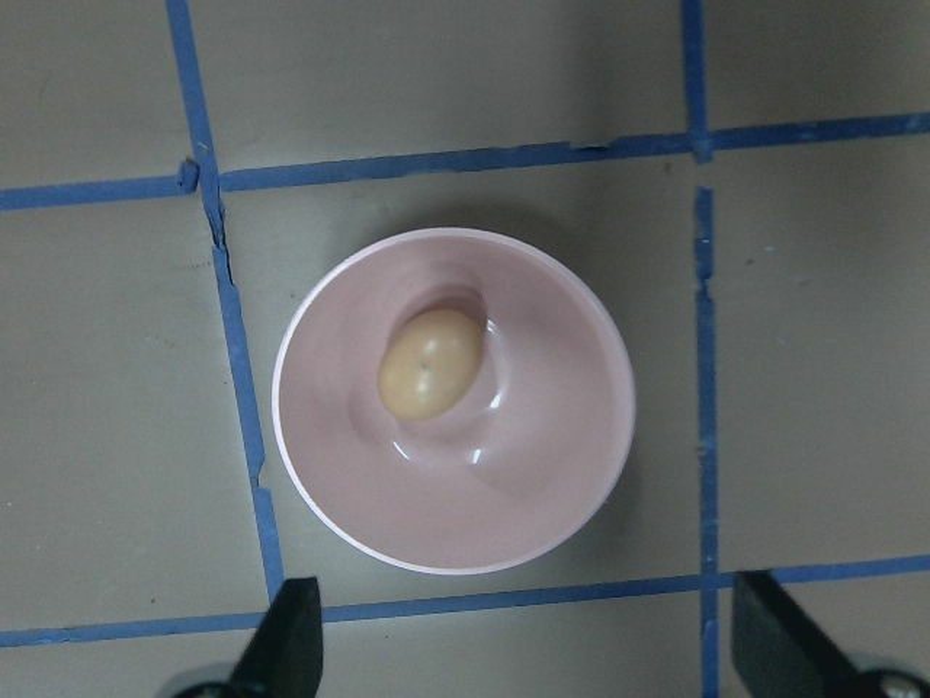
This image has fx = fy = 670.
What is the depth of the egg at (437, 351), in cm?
31.6
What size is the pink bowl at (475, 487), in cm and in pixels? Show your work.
Physical size ≈ 14.6 cm
Opposite edges: (273, 401), (634, 401)
Apparent size = 634 − 273 = 361 px
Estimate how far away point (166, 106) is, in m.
0.32
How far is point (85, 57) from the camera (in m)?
0.31
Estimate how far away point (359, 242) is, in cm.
33.3
